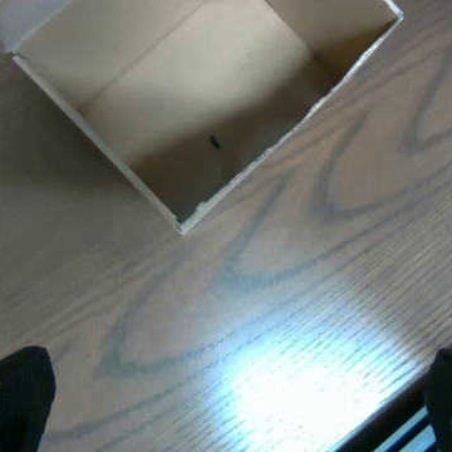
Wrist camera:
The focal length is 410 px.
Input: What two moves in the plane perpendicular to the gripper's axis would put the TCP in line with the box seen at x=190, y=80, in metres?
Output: Go 0.038 m to the left and 0.032 m up.
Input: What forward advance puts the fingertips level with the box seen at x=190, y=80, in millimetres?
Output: It's 283 mm.
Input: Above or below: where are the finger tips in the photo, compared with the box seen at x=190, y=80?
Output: The finger tips appear below the box seen at x=190, y=80 in the photo.
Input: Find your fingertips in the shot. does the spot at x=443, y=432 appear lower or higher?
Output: In the shot, the spot at x=443, y=432 appears lower than the fingertips.
